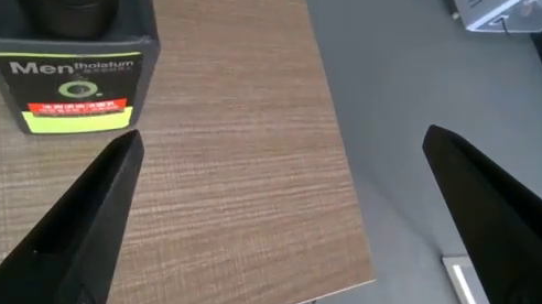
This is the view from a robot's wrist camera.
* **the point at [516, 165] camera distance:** 66 inches.
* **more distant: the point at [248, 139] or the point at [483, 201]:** The point at [248, 139].
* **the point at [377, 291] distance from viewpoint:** 47 inches.
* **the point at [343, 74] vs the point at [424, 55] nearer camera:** The point at [343, 74].
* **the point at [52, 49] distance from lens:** 5 inches.
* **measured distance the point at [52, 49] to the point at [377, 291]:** 49 inches.
